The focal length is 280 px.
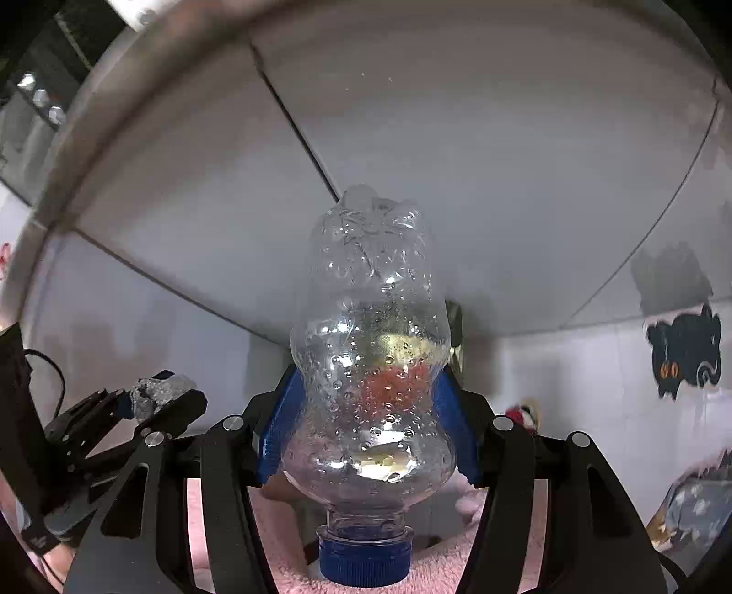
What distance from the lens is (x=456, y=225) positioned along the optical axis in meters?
0.26

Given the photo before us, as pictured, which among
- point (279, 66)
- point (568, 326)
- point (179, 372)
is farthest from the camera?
point (568, 326)

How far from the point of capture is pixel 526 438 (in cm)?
6.3

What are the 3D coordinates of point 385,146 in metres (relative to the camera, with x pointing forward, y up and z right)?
(0.178, 0.108, 0.015)

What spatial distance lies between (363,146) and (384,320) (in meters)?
0.15

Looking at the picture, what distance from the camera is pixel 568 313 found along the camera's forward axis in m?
0.49

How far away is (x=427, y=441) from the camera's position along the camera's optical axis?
76 mm

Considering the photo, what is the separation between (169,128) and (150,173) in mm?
62

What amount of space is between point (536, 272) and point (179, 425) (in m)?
0.41

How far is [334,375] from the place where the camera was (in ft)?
0.28

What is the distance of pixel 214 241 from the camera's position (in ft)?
0.95

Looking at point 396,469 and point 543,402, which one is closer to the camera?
point 396,469

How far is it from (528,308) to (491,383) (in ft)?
0.92

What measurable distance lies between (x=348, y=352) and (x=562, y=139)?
20.9cm

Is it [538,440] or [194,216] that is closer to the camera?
[538,440]

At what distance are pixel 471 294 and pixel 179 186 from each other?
0.40 meters

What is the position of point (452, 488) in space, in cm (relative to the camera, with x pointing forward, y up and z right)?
(58.6, -48.6, 22.6)

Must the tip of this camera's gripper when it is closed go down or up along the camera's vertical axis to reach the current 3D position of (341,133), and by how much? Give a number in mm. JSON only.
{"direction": "up", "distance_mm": 151}

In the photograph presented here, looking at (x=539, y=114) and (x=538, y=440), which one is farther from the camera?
(x=539, y=114)

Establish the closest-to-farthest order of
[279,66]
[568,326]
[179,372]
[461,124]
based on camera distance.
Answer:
1. [279,66]
2. [461,124]
3. [179,372]
4. [568,326]

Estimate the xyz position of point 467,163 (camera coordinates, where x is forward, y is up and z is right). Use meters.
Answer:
(0.185, 0.104, 0.077)

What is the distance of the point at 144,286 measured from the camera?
369mm

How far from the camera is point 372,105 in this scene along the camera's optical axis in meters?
0.15

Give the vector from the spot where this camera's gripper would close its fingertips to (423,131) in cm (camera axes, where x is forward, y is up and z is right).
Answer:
(3.3, 15.0, 3.8)

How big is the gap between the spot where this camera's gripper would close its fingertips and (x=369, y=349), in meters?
0.05

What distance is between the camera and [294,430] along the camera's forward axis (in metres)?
0.09

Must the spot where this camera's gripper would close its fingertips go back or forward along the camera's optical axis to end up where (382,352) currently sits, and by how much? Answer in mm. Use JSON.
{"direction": "back", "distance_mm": 43}
